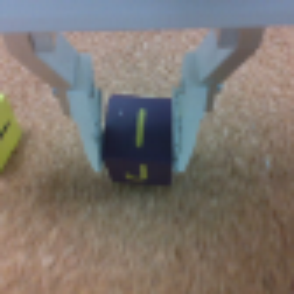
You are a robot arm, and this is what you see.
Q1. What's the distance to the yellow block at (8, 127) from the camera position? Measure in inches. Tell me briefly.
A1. 8 inches or so.

